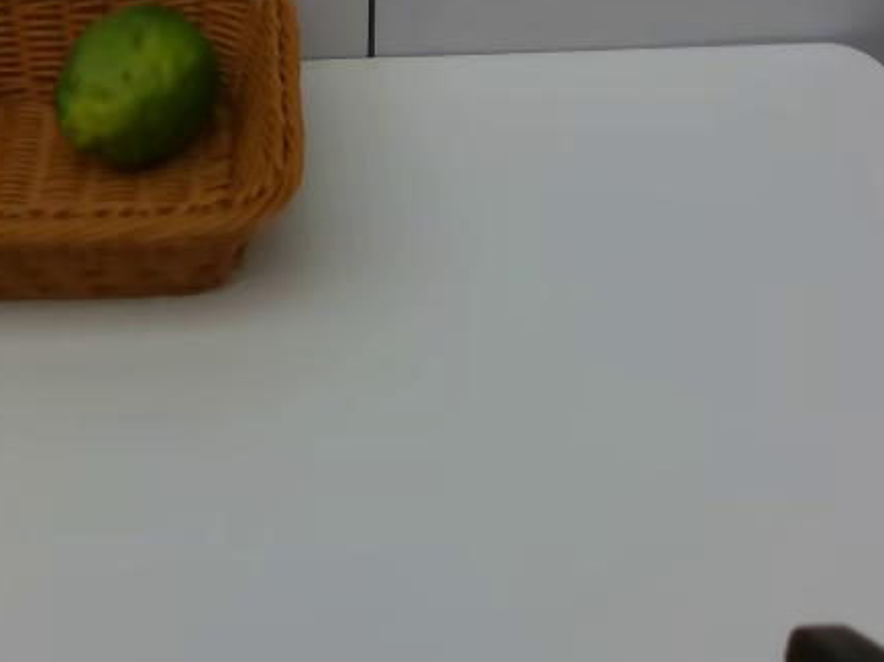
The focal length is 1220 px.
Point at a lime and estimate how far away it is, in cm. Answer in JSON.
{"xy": [139, 80], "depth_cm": 56.0}
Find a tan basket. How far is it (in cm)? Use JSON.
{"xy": [13, 216], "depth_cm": 49.3}
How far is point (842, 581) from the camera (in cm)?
44.3
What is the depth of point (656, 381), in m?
0.515
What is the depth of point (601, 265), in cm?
56.8
